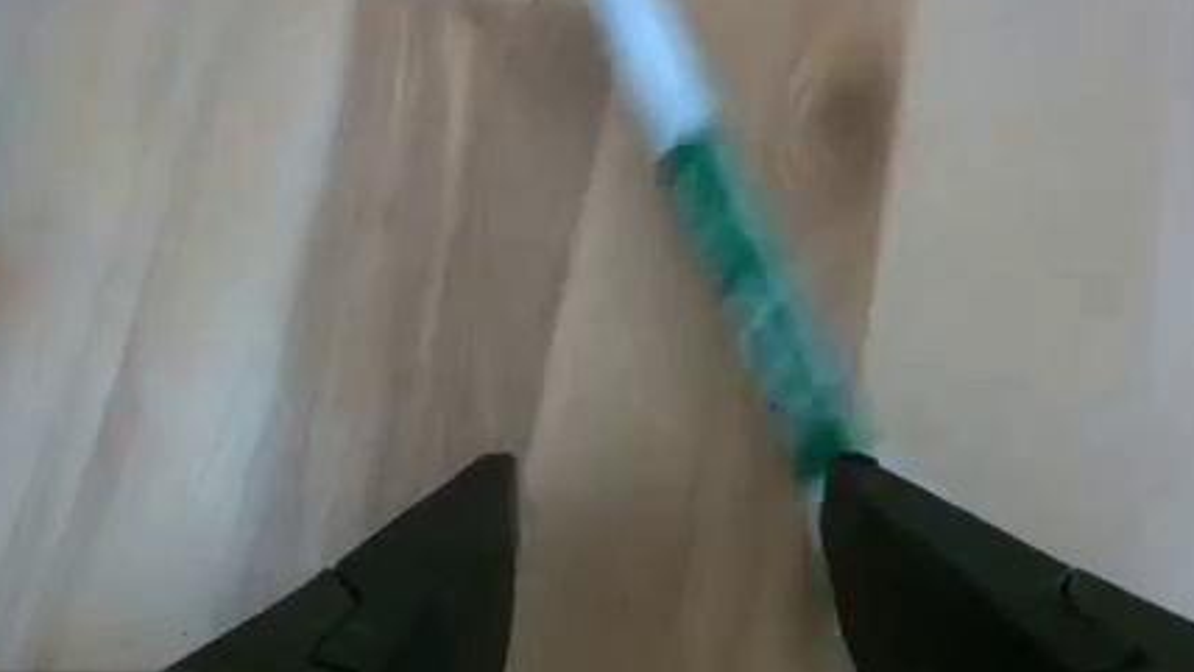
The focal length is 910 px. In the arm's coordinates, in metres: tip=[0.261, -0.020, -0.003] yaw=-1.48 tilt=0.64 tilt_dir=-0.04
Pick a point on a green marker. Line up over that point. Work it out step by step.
Green marker: pixel (785, 347)
Spot straight below the gripper: (664, 508)
Gap right in the image ≈ 0.016 m
Gap up in the image ≈ 0.022 m
Image right, in the arm's axes = (cos(yaw), sin(yaw)) = (cos(-1.48), sin(-1.48)) = (0.091, -0.996)
Image up, in the arm's axes = (-sin(yaw), cos(yaw)) = (0.996, 0.091)
Move = gap right × image right + gap up × image up = 0.016 × (0.091, -0.996) + 0.022 × (0.996, 0.091) = (0.023, -0.014) m
Goal = tip + move = (0.261, -0.020) + (0.023, -0.014) = (0.284, -0.034) m
Distance to move = √(0.023² + (-0.014)²) = 0.027 m
Lined up before the move (within 0.02 m)? 0.027 ≥ 0.02, so no
